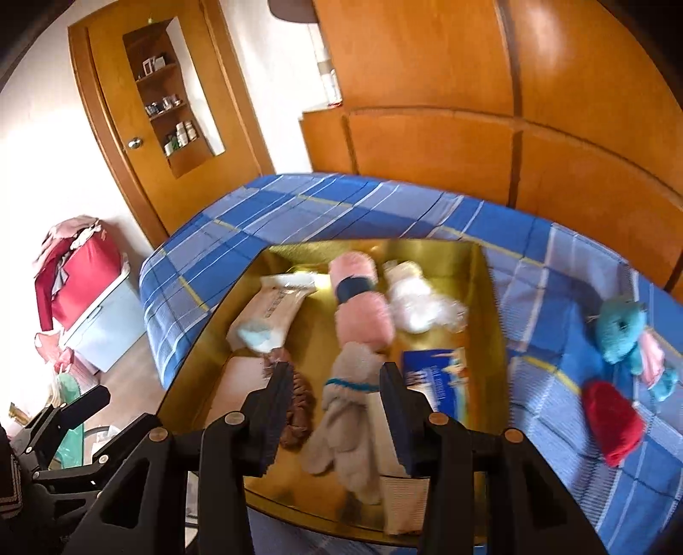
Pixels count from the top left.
(1) How far into the scene is pixel [422, 433], counting from the camera in centimetres? Roughly is fine. Return JSON.
Solution: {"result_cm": 7}
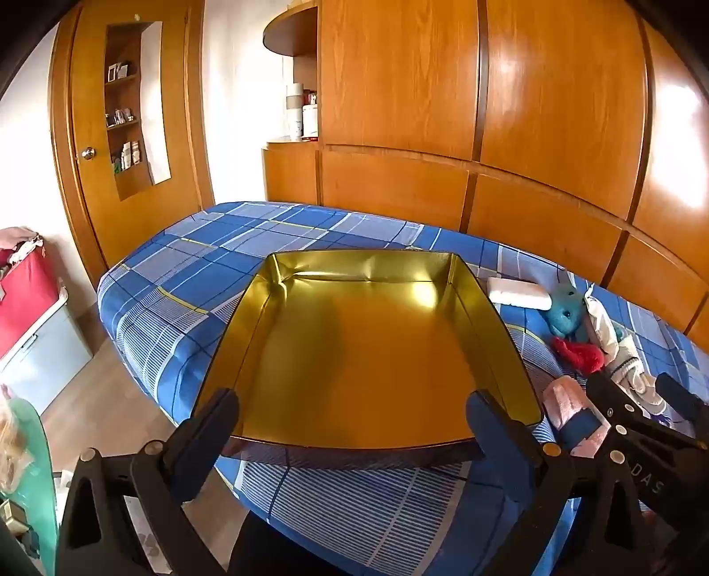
(2) How far into the scene is pixel [505, 424], counting from the camera in centimetres? Roughly is fine. Return JSON.
Solution: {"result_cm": 8}
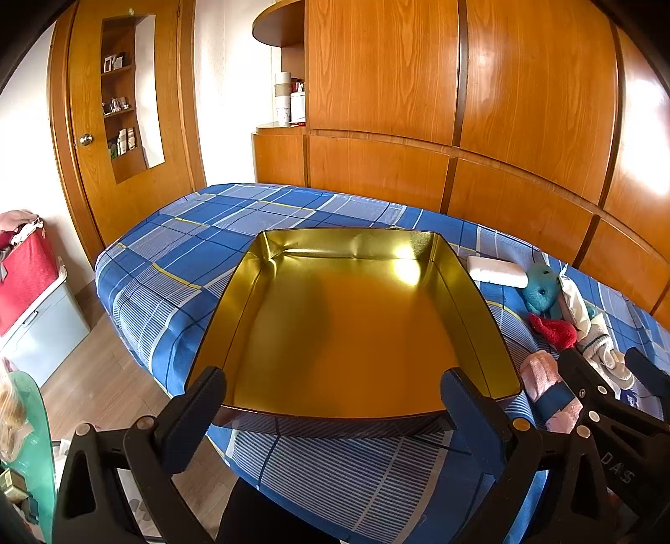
(3) How far into the scene is pixel [302, 235], counting from the camera in centimetres? Roughly is fine. Return JSON.
Solution: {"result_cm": 38}
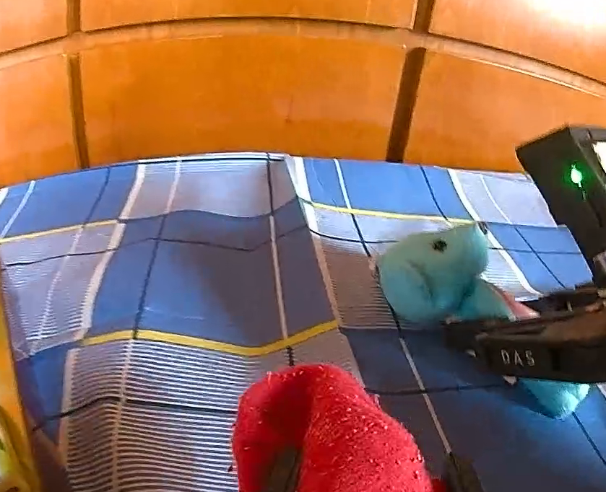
(4) How far into the scene is pixel [346, 274], counting from the camera in centimetres? Roughly is fine. Return JSON.
Solution: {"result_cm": 32}
